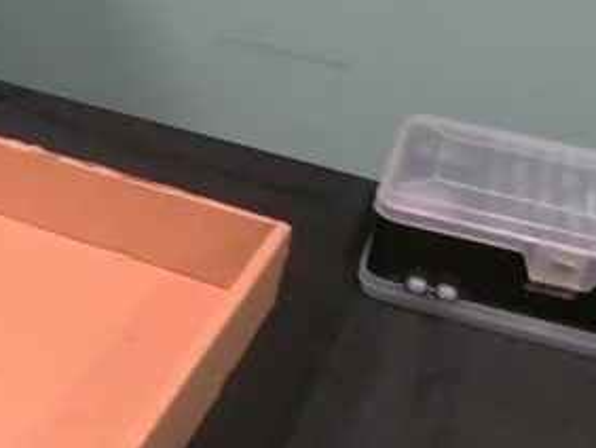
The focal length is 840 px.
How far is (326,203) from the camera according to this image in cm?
43.3

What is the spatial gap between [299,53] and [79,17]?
0.21 m

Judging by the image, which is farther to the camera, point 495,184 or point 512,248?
point 495,184

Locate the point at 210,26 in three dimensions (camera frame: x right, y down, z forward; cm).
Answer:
(-7.8, -17.2, 73.9)

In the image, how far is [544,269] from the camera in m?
0.34

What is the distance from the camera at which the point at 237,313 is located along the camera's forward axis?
293 millimetres

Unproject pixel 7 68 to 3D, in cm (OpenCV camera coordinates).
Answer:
(-29.5, -15.8, 82.8)

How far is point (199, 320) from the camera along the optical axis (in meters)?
0.34

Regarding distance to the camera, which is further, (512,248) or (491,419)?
(512,248)

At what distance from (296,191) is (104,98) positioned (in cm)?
42.8

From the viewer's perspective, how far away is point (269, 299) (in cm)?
34.2

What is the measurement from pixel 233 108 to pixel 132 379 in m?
0.50

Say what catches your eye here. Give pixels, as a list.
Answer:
- clear lid (561, 244)

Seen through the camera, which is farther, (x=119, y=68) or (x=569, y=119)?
(x=119, y=68)

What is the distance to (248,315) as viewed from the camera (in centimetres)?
31.6

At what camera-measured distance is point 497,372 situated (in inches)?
13.49

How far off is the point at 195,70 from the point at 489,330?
1.554 ft

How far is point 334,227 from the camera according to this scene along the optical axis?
0.42m
